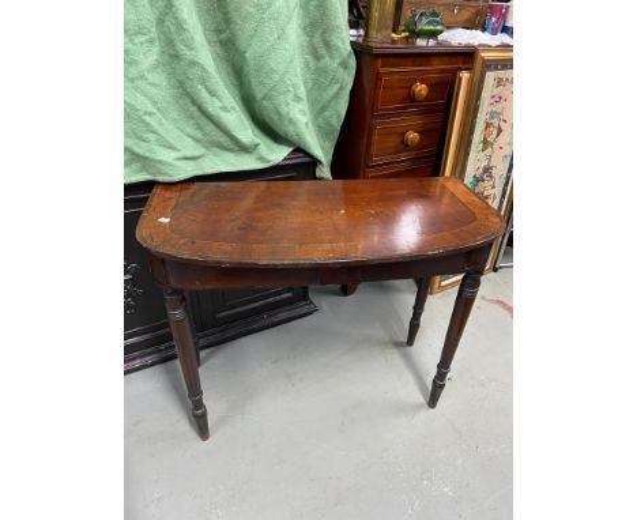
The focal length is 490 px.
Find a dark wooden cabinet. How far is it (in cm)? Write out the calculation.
Position in the image: (203, 304)
Edge pixels: (124, 345), (315, 168)
Apparent size = sqrt((315 - 124)^2 + (345 - 168)^2) = 260 px
Physical size ≈ 94.2 cm
Distance from the camera = focal length * physical size / apparent size = 490 * 94.2 / 260 = 177.5 cm
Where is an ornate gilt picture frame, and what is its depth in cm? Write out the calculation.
Position in the image: (482, 138)
Edge pixels: (455, 285), (493, 48)
Apparent size = sqrt((493 - 455)^2 + (285 - 48)^2) = 240 px
Physical size ≈ 91.1 cm
Distance from the camera = focal length * physical size / apparent size = 490 * 91.1 / 240 = 186.0 cm
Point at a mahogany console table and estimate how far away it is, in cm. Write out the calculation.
Position in the image: (313, 247)
Edge pixels: (150, 255), (501, 233)
Apparent size = sqrt((501 - 150)^2 + (255 - 233)^2) = 352 px
Physical size ≈ 87.2 cm
Distance from the camera = focal length * physical size / apparent size = 490 * 87.2 / 352 = 121.4 cm
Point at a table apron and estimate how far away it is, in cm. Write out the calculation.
Position in the image: (309, 274)
Edge pixels: (154, 277), (483, 263)
Apparent size = sqrt((483 - 154)^2 + (277 - 263)^2) = 329 px
Physical size ≈ 77.6 cm
Distance from the camera = focal length * physical size / apparent size = 490 * 77.6 / 329 = 115.6 cm
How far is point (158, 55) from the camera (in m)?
1.35
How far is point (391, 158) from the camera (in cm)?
182.3
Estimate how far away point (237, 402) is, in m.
1.69
